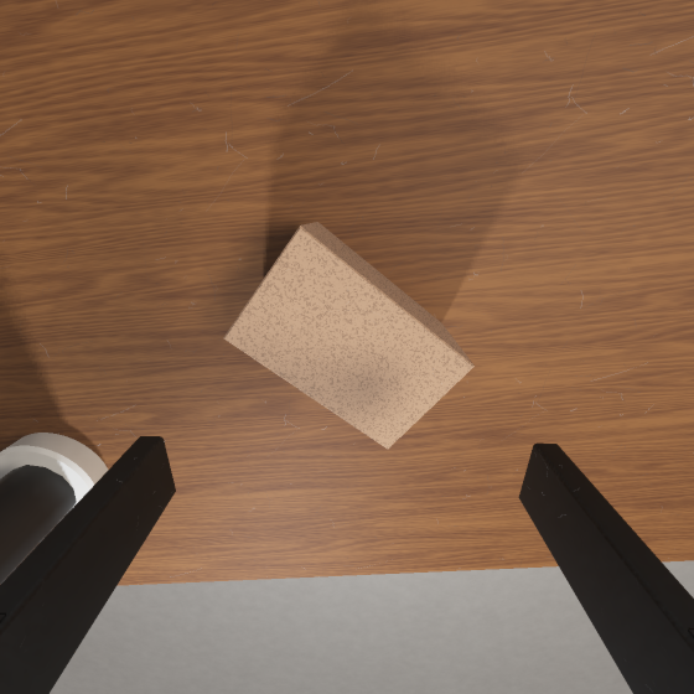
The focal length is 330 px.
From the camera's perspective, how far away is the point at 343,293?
0.510ft

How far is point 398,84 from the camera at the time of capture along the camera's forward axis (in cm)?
18.3

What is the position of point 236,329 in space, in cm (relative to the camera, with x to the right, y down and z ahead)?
(-5.5, -0.9, 16.4)

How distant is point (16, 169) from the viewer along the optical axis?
0.672 ft

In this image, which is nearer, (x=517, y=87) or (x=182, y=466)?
(x=517, y=87)

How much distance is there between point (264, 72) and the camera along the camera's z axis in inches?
7.21

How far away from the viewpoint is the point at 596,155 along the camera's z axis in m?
0.193

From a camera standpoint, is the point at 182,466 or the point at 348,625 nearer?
the point at 182,466

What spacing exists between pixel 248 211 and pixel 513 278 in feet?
0.587

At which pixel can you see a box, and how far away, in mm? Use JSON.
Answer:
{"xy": [348, 337], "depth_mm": 164}

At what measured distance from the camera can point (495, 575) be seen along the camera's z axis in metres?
1.603

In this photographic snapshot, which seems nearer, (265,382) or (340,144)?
(340,144)

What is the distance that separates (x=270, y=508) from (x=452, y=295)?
247 mm

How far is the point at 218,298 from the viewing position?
0.232m

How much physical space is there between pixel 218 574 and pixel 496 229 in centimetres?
40.7

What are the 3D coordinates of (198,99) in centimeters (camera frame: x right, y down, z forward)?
(-8.5, -14.1, 18.9)

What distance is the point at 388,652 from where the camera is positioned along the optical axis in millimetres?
1868

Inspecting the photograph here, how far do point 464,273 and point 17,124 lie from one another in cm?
28.6
